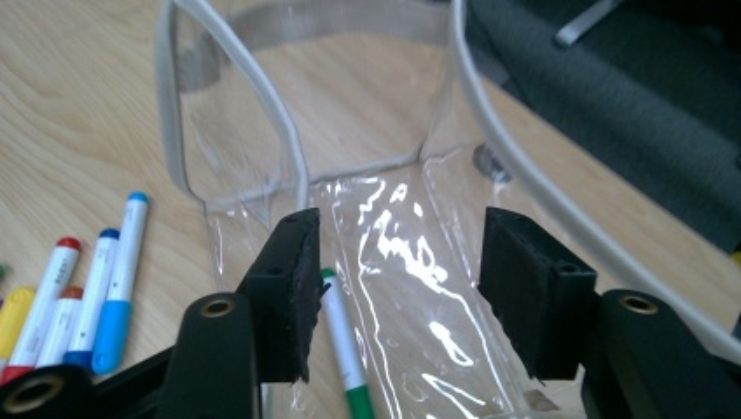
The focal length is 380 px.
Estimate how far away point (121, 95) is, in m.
0.355
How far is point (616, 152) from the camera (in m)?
1.247
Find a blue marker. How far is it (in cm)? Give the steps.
Location: (112, 332)
Opposite edges: (103, 372), (139, 192)
Apparent size = sqrt((139 - 103)^2 + (372 - 192)^2) = 184 px
True size ≈ 13.1 cm
Depth = focal length * true size / apparent size = 380 * 13.1 / 184 = 27.1 cm
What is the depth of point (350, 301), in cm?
30.0
